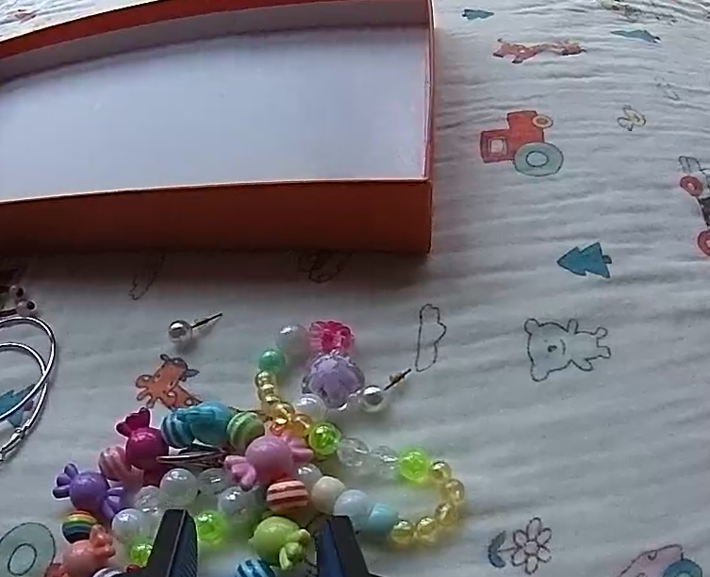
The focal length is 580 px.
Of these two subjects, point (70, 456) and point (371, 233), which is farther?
point (371, 233)

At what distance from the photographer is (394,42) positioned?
0.949 feet

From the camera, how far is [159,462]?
140 millimetres

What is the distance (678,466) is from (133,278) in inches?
7.22

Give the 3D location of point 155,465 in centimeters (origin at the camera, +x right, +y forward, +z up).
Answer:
(-5.2, 14.0, -4.6)

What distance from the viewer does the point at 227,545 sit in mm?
127

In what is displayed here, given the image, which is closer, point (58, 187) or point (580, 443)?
point (580, 443)

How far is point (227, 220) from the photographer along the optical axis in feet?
0.608

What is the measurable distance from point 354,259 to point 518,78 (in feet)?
0.468

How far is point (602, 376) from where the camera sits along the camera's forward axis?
6.04 inches

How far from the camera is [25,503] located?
0.138 meters

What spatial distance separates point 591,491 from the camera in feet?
0.432

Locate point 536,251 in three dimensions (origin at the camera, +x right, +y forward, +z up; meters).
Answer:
(0.060, 0.186, 0.013)

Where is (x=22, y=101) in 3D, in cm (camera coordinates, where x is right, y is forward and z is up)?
(-20.4, 31.2, 12.8)

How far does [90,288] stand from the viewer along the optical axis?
0.194 metres

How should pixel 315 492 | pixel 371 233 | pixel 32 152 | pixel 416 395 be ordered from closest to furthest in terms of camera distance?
pixel 315 492, pixel 416 395, pixel 371 233, pixel 32 152

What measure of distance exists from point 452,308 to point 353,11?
0.211 metres

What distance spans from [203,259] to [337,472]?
94 millimetres

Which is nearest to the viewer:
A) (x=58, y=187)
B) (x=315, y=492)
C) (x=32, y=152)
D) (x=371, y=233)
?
(x=315, y=492)

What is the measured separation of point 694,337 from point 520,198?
79 mm

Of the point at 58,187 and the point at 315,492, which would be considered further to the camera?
the point at 58,187

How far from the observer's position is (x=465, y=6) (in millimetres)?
322

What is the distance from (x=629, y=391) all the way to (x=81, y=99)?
305 mm
